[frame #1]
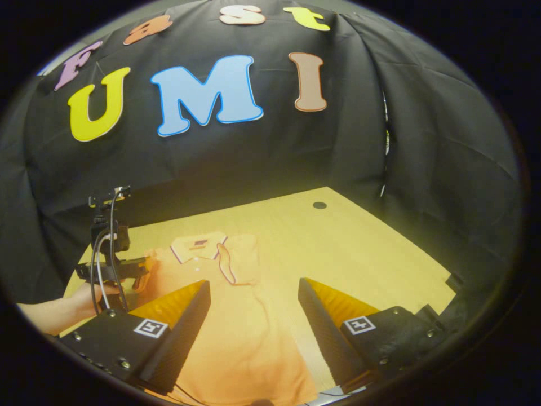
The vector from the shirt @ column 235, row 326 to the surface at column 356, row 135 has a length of 0.827 meters.
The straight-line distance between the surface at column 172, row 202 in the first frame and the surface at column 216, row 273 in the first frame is 0.364 meters.
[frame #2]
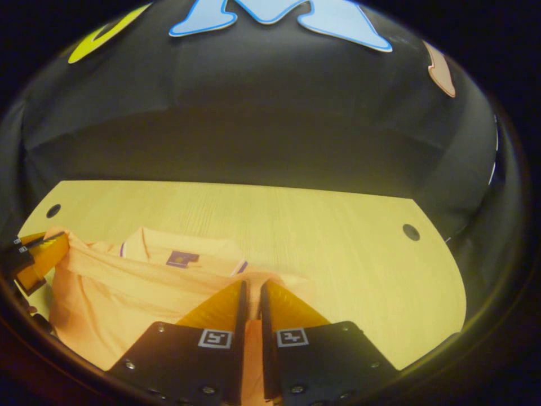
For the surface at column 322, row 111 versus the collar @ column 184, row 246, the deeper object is the surface at column 322, row 111.
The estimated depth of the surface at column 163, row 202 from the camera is 0.271 meters.
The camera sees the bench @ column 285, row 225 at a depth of 0.278 meters.
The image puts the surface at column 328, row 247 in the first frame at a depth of 0.451 meters.
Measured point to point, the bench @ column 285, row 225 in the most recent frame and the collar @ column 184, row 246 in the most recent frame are 0.154 meters apart.
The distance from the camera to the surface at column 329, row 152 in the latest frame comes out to 0.304 meters.
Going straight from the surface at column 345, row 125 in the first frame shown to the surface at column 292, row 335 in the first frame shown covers 0.790 meters.
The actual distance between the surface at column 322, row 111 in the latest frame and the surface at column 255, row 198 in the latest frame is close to 0.206 meters.
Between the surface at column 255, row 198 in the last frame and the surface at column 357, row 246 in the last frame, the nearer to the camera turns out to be the surface at column 357, row 246 in the last frame.
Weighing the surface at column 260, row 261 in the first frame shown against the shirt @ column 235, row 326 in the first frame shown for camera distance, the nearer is the shirt @ column 235, row 326 in the first frame shown.
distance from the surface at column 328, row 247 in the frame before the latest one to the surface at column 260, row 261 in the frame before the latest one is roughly 0.186 meters
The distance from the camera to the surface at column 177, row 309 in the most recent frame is 0.138 meters.
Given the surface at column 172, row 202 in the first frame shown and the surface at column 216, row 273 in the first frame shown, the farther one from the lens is the surface at column 172, row 202 in the first frame shown.
